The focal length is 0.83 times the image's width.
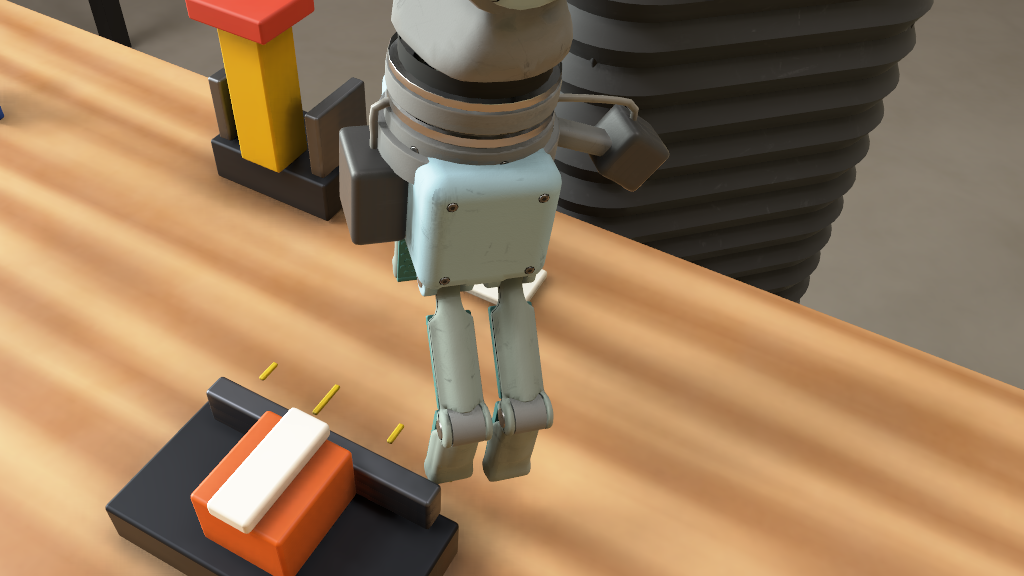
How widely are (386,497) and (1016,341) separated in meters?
1.696

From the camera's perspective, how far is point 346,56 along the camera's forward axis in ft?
7.431

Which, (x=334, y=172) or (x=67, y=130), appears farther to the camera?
(x=67, y=130)

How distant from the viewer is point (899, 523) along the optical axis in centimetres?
42.5

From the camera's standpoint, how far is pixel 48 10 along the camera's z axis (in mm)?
2325

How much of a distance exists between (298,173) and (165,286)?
0.105 meters

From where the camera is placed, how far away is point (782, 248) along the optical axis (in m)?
1.013

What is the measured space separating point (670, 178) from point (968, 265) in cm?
128.0

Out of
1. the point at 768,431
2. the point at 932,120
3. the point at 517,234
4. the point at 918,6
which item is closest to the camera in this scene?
the point at 517,234

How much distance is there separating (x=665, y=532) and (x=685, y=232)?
56.3 cm

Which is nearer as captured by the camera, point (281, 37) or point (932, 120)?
point (281, 37)

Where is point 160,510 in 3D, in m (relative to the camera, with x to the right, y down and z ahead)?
(-0.154, 0.097, 0.375)

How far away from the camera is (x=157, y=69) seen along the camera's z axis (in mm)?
659

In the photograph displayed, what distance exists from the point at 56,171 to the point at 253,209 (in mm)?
137

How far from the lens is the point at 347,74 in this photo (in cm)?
220.6

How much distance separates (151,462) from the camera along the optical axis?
391 mm

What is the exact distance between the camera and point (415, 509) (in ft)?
1.208

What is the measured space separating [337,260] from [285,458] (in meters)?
0.198

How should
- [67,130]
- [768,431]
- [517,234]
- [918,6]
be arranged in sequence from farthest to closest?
[918,6] > [67,130] > [768,431] > [517,234]

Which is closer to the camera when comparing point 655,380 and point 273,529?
point 273,529

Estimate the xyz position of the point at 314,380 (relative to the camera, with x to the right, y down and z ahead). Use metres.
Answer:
(-0.106, 0.050, 0.462)

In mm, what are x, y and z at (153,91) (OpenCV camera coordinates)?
(-266, -146, 638)

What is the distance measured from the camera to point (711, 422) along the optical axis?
461mm
